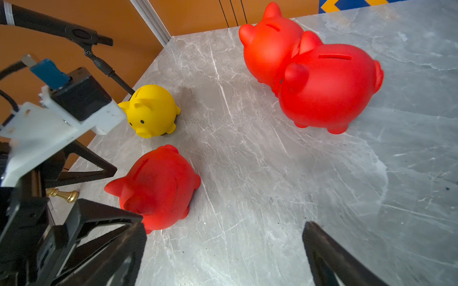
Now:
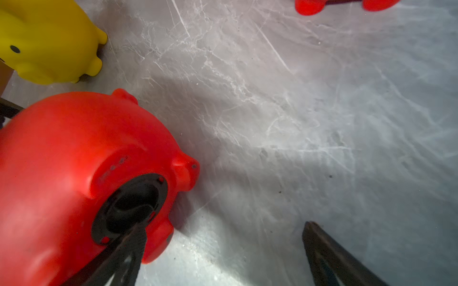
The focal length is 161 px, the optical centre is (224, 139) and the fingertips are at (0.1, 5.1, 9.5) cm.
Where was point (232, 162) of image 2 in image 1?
[253, 202]
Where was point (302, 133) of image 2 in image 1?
[292, 192]
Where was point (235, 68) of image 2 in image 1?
[259, 148]
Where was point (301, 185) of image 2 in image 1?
[289, 221]
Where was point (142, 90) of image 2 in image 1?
[201, 149]
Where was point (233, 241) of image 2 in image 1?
[250, 248]
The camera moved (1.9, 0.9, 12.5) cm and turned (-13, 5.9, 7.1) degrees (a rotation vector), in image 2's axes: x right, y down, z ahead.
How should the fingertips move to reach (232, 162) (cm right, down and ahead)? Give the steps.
Match in image 1: (253, 202)
Lens distortion: small
Without the rotation = (253, 202) rotated by (13, -5.9, -7.1) degrees = (240, 159)
Disparity in x = 240 - 232 = 8 px, too small to triangulate
Depth by eye ≈ 13.6 cm
Right of the camera ≈ 0.8 cm
Down from the camera ≈ 1.8 cm
Offset = (right, down, depth) - fingertips = (0.8, 1.8, 13.6) - (0.1, 5.1, 9.5) = (0.7, -3.3, 4.1) cm
Would the fingertips close on that exact spot? no
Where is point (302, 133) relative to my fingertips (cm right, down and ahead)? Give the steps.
Match in image 1: (292, 192)
Lens distortion: small
Without the rotation = (292, 192) rotated by (13, -5.9, -7.1) degrees = (274, 146)
Disparity in x = 274 - 302 = -28 px
Pixels from centre = 274 - 224 = 50 px
Depth = (focal length × move right - pixels from centre × move ahead) / disparity = (161 × 1.9 - 50 × 12.5) / (-28) = (305.9 - 625) / (-28) = -319.1 / (-28) = 11.4 cm
Right of the camera = (x - centre x) × depth / focal length = (302 - 224) × 11.4 / 161 = 5.5 cm
Down from the camera = (y - centre y) × depth / focal length = (133 - 139) × 11.4 / 161 = -0.4 cm
Offset = (right, down, depth) - fingertips = (5.5, -0.4, 11.4) - (0.1, 5.1, 9.5) = (5.4, -5.5, 1.9) cm
Would the fingertips close on that exact spot? no
